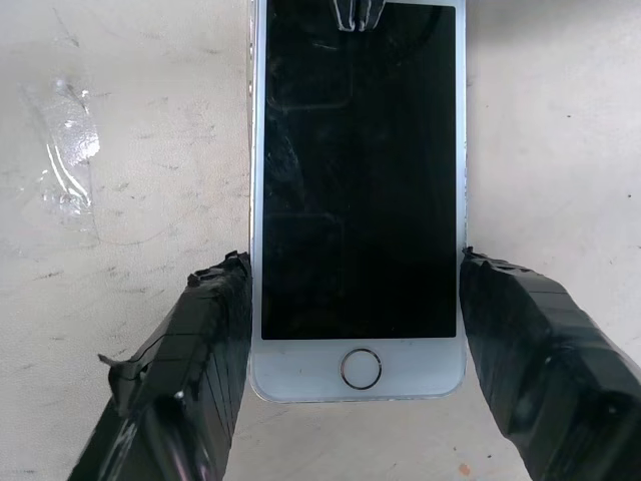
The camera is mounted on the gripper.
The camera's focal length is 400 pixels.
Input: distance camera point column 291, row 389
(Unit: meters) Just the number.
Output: 0.099
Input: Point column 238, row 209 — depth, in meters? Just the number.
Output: 0.106
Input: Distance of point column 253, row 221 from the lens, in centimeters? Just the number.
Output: 10.1
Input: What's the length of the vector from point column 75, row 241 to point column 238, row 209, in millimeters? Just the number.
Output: 44
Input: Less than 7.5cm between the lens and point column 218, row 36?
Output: no
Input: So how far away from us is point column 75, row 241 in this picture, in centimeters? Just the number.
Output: 10.5
